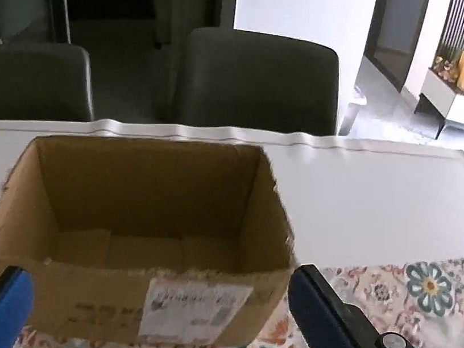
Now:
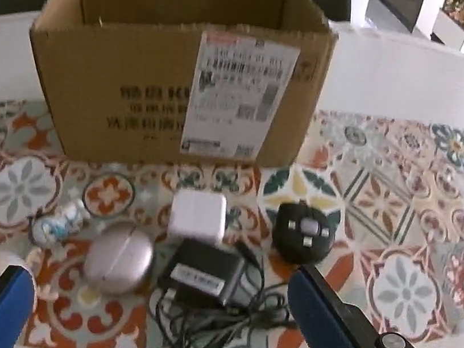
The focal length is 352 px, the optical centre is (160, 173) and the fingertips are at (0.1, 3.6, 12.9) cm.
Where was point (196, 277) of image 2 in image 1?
out of view
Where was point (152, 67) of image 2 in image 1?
[104, 295]
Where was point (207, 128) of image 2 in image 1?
[163, 329]
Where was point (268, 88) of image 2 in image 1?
[220, 310]
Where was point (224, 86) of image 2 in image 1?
[176, 308]
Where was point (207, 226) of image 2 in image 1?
out of view
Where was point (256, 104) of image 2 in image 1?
[209, 318]
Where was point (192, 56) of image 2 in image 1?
[142, 292]
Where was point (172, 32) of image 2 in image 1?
[122, 276]
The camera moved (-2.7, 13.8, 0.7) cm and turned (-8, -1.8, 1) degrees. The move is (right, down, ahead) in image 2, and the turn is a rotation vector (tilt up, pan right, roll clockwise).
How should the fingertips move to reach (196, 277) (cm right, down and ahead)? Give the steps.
In image 1: out of view, so can't triangulate
Depth by eye ≈ 23.9 cm
Right of the camera ≈ 2.5 cm
Down from the camera ≈ 7.4 cm
From the fingertips = (right, down, depth) - fingertips = (2.5, 7.4, 23.9) - (0.1, 3.6, 12.9) = (2.4, 3.8, 11.0) cm
Between the fingers? no
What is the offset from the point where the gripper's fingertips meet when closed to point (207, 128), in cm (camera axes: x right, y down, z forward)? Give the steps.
In image 1: (163, 329)
Lens distortion: too large to triangulate
Depth by eye ≈ 30.5 cm
Right of the camera = (x - centre x) × depth / focal length = (207 - 160) × 30.5 / 352 = 4.1 cm
Down from the camera = (y - centre y) × depth / focal length = (128 - 173) × 30.5 / 352 = -3.9 cm
From the fingertips = (right, down, depth) - fingertips = (4.1, -3.9, 30.5) - (0.1, 3.6, 12.9) = (4.0, -7.5, 17.6) cm
Between the fingers? no
